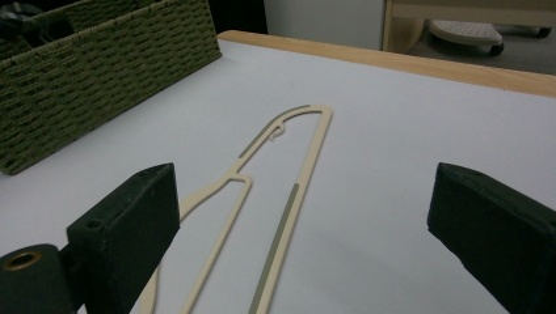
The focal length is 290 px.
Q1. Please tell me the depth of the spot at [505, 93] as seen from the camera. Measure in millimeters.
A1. The distance from the camera to the spot at [505, 93] is 328 mm.

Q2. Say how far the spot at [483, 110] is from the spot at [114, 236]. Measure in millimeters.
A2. In the real scene, the spot at [483, 110] and the spot at [114, 236] are separated by 369 mm, point to point.

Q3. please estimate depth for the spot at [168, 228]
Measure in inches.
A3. In this image, the depth of the spot at [168, 228] is roughly 3.4 in.

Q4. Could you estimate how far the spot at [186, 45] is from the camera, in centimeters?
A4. The depth of the spot at [186, 45] is 47.8 cm.

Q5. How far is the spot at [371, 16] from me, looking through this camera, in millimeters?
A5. The camera sees the spot at [371, 16] at a depth of 1372 mm.

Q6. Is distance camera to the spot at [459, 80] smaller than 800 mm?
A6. Yes

